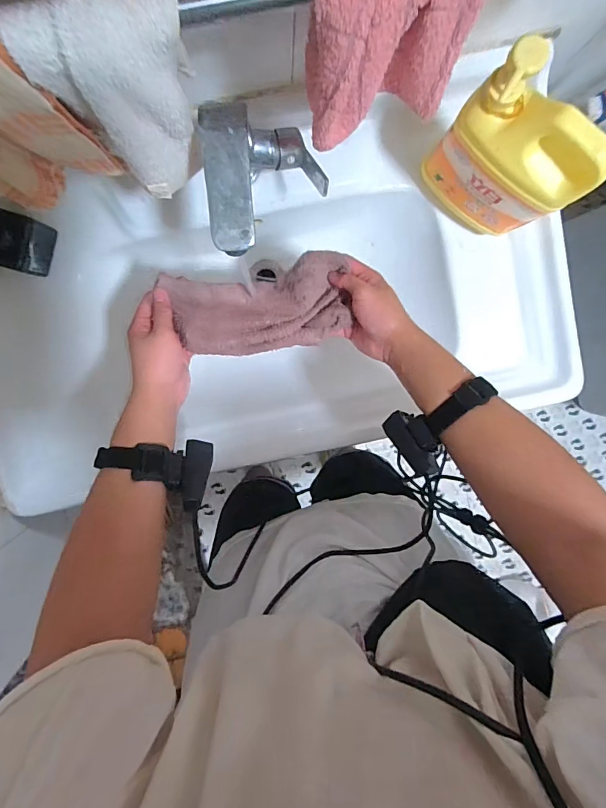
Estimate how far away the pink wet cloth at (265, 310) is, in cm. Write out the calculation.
Opposite edges: (157, 287), (347, 256)
Real span ≈ 22.8 cm
Apparent span = √((347 − 157)² + (287 − 256)²) = 193 px
Focal length ≈ 420 px
Depth = focal length × real span / apparent span = 420 × 22.8 / 193 = 49.6 cm
